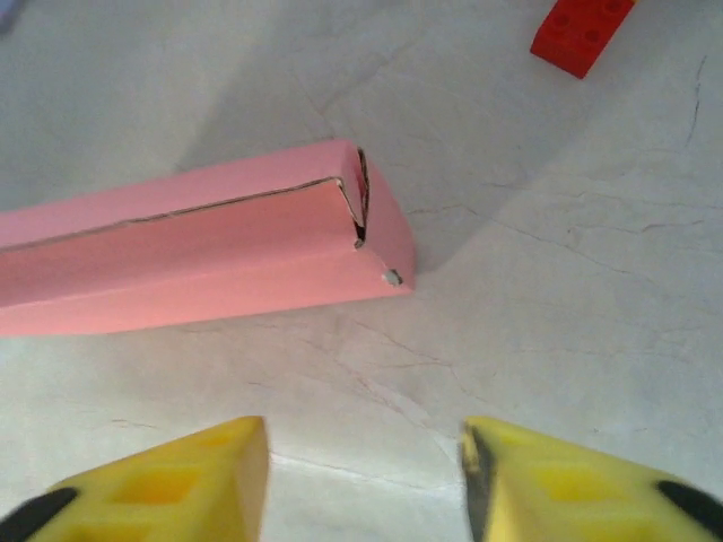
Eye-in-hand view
Question: Estimate depth: the red brick seen at <582, 32>. (Unit: meters)
Answer: It's roughly 0.209 m from the lens.

Question: For this image, determine the depth of the spot at pixel <437, 217>. (Unit: meters)
Answer: Approximately 0.242 m.

Question: What's the range from the camera to the spot at pixel <578, 333> (meters)?
Answer: Approximately 0.226 m.

